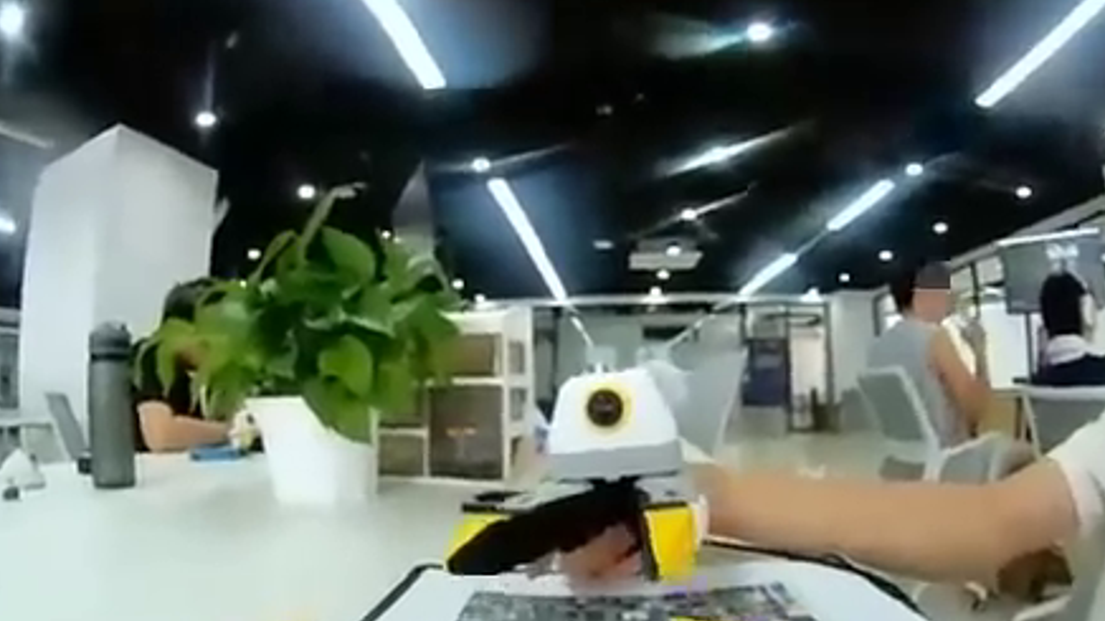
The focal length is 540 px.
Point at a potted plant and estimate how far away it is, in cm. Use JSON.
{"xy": [330, 335], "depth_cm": 53.7}
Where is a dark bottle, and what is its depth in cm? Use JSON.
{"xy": [112, 434], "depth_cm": 64.5}
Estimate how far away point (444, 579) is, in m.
0.361
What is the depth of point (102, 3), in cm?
186.9
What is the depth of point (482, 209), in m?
4.966
